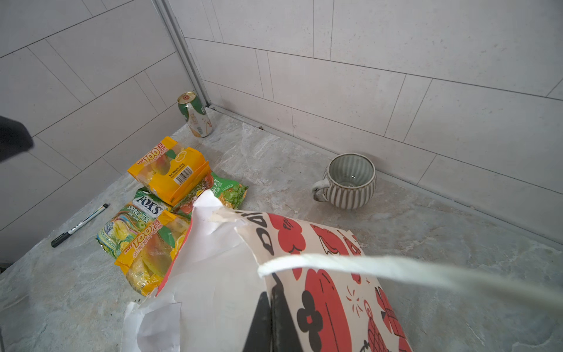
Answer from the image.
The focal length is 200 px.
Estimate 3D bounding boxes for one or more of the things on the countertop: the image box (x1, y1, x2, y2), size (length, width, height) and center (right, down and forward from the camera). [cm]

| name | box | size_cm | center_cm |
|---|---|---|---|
| striped ceramic mug | [312, 153, 377, 209] | [11.1, 9.8, 7.7] | [13.5, 2.0, 41.2] |

